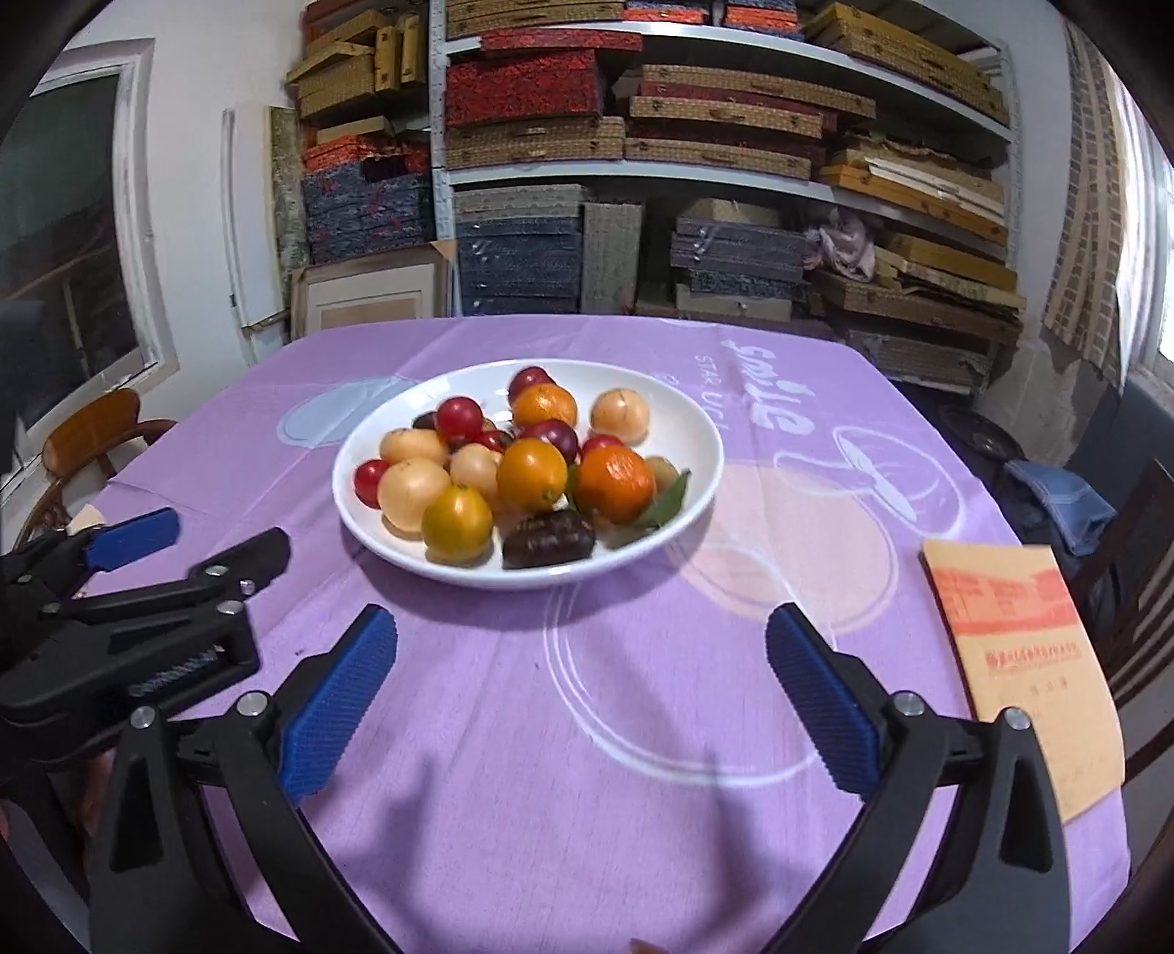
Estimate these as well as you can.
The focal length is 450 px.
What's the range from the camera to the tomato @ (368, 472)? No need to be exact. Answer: 26 cm
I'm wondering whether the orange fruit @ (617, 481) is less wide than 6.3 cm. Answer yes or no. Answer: yes
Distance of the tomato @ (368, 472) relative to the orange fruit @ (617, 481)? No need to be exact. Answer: 15 cm
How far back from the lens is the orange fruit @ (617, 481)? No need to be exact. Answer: 23 cm
